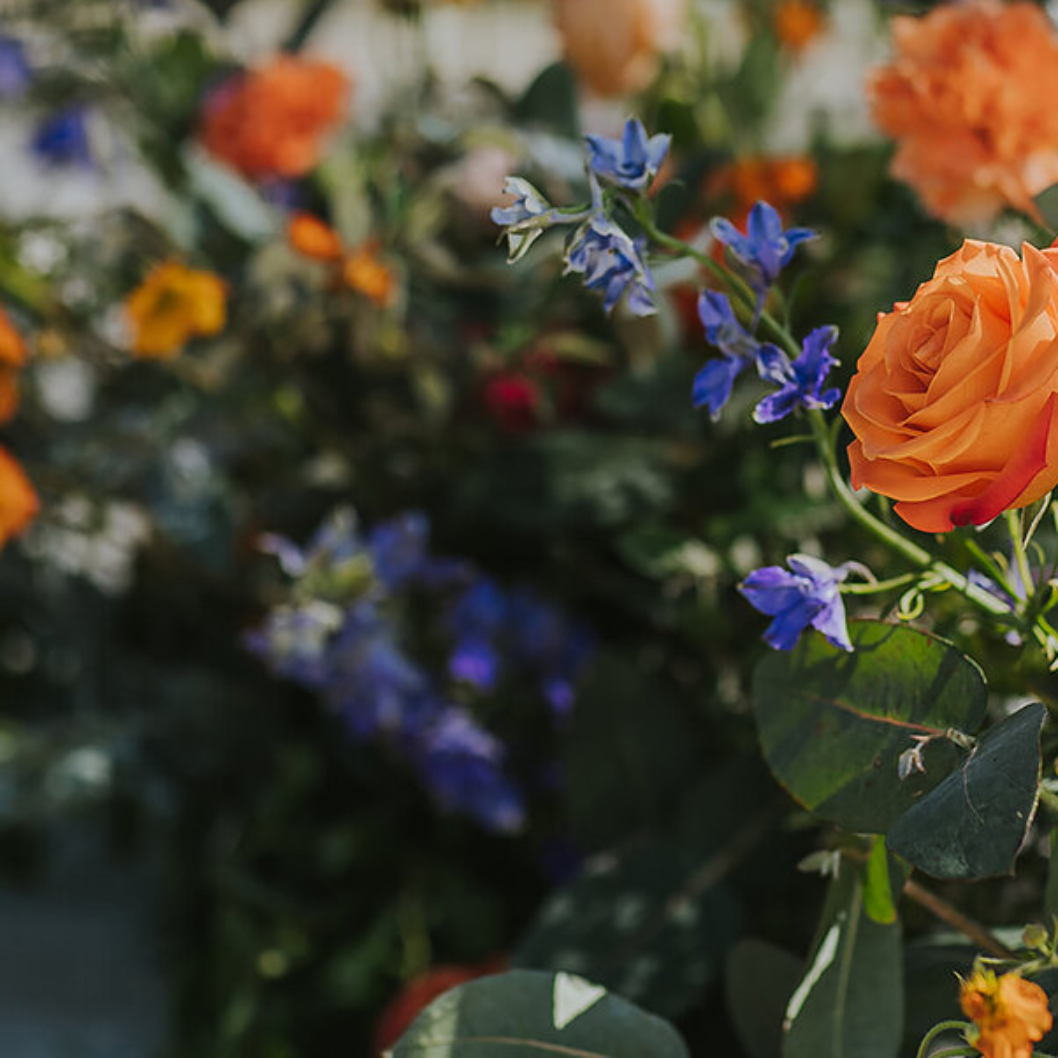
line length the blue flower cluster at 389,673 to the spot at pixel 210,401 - 98 millimetres
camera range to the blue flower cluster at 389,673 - 613 millimetres
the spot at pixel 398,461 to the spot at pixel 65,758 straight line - 115 millimetres
